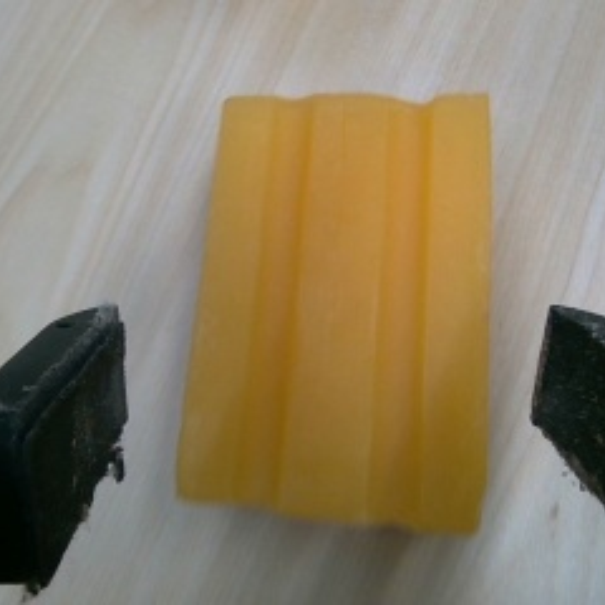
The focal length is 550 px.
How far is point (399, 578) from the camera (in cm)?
14.6
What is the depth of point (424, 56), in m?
0.18
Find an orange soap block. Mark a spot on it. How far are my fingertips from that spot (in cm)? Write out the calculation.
Where the fingertips would meet: at (329, 339), depth ≈ 11.4 cm
Orange soap block: at (336, 412), depth ≈ 12.6 cm
Ahead = object depth − fingertip depth = 12.6 − 11.4 = 1.2 cm
Right of the fingertips ≈ 0.3 cm
Down from the fingertips ≈ 1.8 cm
Distance = √(ahead² + right² + down²) = √(1.2² + 0.3² + 1.8²) = 2.2 cm
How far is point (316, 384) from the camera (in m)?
0.13
